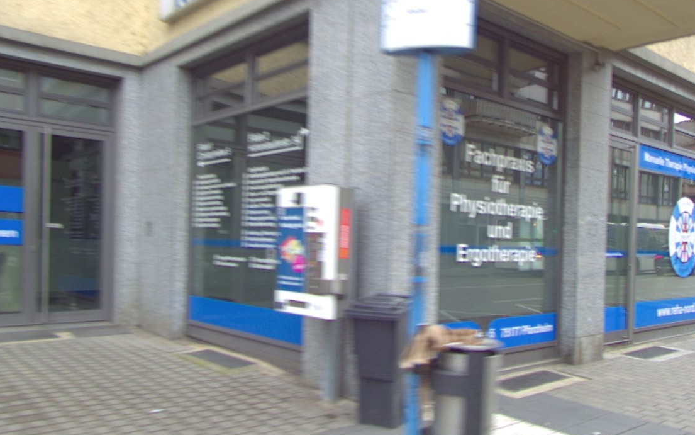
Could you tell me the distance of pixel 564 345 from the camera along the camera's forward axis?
7.11 metres

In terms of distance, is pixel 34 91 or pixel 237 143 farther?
pixel 237 143

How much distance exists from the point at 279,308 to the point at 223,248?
2.45 m

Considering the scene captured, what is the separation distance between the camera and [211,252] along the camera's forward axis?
7879 millimetres

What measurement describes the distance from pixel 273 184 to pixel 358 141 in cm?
163

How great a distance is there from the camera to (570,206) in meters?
7.15

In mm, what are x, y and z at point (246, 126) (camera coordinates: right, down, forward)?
(-1917, -1647, 11830)

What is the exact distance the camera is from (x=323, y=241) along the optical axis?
4.87 meters

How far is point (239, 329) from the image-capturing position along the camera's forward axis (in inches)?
280

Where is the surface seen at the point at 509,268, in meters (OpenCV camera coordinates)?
(1.60, 0.49, 6.23)

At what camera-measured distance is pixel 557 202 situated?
7.23 m

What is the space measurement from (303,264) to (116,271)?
465 centimetres

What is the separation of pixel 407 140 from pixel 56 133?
5.35 meters

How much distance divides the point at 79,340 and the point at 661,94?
8.35m

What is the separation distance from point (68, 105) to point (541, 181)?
6221 millimetres

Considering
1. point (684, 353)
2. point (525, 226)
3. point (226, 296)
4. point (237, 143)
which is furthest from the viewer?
point (237, 143)

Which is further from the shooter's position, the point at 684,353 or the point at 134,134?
the point at 134,134

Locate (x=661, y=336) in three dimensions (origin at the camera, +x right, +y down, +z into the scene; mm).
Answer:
(4461, 1630, 8909)

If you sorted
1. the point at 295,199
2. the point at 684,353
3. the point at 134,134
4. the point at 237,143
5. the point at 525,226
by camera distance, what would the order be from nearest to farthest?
1. the point at 295,199
2. the point at 525,226
3. the point at 684,353
4. the point at 134,134
5. the point at 237,143

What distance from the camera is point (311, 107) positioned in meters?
5.83

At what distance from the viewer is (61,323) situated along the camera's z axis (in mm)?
8232

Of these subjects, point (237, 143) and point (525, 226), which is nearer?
point (525, 226)

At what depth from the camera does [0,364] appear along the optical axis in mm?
6209
